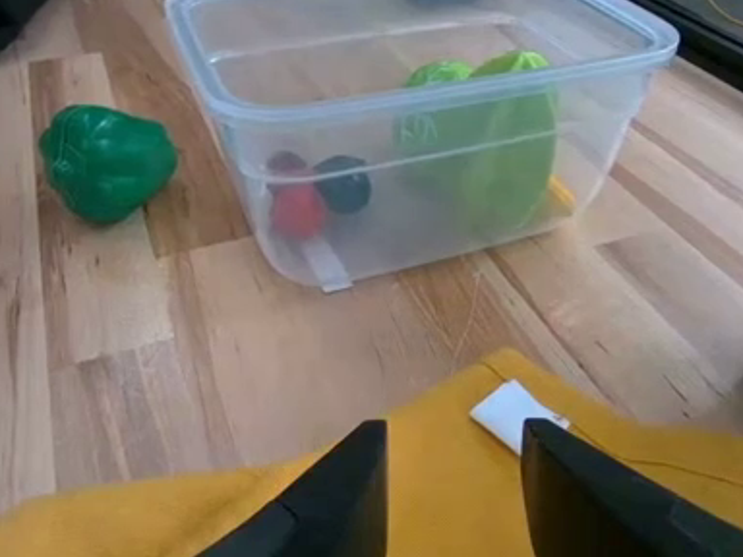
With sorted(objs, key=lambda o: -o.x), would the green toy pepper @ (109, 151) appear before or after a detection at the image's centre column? after
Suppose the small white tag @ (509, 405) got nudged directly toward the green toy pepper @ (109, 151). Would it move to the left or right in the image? left
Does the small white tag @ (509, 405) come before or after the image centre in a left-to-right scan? after
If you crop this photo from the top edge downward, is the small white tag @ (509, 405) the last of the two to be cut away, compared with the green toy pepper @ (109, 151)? yes
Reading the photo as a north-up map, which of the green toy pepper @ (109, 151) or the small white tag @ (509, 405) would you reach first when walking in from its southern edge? the small white tag
